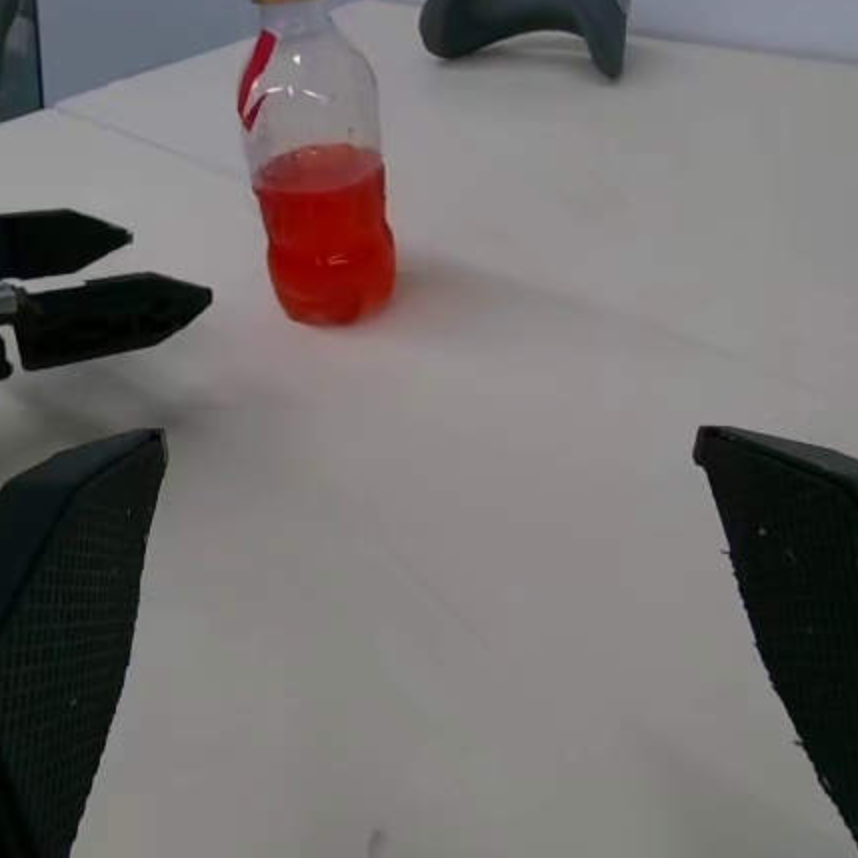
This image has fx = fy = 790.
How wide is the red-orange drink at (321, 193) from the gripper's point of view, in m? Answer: About 0.051 m
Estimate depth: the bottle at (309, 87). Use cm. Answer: About 30.7 cm
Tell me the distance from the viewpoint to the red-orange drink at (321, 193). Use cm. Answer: About 32.5 cm
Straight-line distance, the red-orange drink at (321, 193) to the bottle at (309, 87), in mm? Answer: About 42 mm
